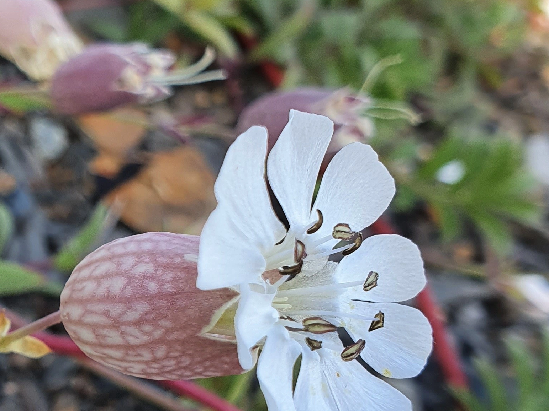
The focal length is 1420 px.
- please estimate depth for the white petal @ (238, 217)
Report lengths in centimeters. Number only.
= 9.8
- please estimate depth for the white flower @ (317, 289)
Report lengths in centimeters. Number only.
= 10.6
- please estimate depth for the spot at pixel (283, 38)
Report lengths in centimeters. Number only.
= 19.8
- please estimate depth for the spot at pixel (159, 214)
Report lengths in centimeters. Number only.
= 18.4
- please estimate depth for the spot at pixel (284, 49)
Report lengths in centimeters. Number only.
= 19.9
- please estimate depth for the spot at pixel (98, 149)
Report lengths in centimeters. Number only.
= 19.3
